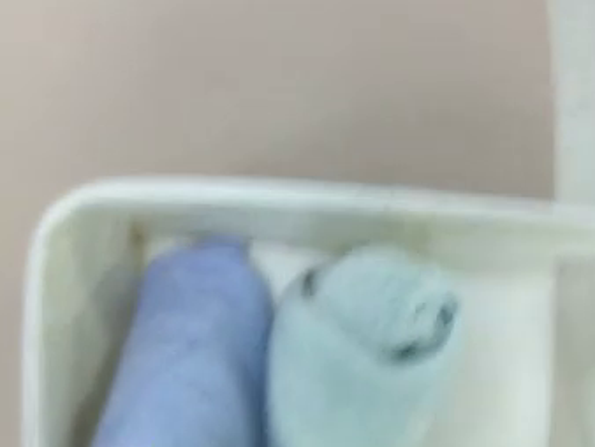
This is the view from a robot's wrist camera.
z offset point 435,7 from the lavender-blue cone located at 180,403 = 12.4 centimeters.
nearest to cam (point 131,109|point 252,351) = Point 252,351.
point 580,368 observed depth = 32.3 centimeters.
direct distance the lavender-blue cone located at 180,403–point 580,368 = 21.5 centimeters.
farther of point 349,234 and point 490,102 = Point 490,102.
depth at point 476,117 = 38.5 centimeters.
